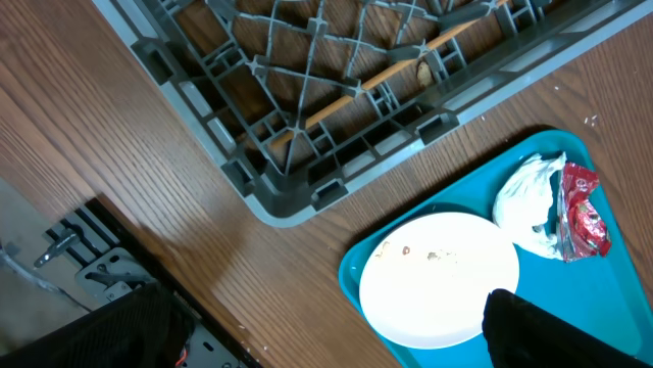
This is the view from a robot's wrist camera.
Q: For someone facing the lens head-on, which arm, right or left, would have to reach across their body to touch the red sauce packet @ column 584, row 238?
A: right
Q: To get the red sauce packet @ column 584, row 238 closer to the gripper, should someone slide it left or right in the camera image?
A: left
